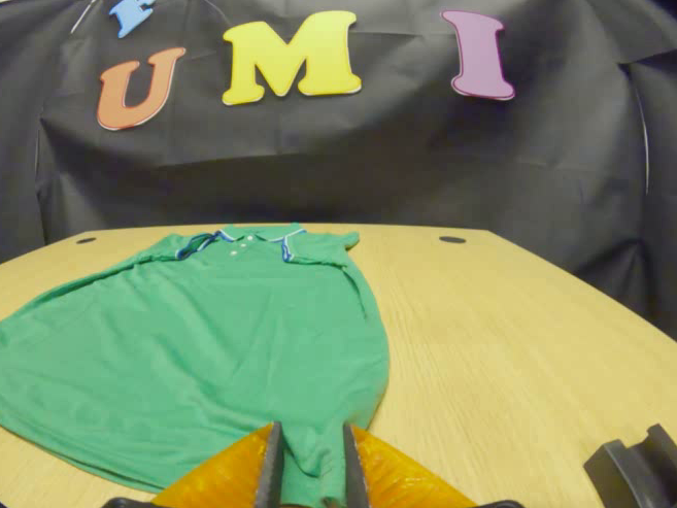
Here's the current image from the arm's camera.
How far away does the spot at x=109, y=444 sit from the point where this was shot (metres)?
0.124

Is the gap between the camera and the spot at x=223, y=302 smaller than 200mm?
Nope.

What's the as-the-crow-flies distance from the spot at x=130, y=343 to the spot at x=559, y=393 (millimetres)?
352

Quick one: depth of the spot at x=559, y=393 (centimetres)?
17.8

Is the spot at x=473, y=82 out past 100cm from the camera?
Nope.

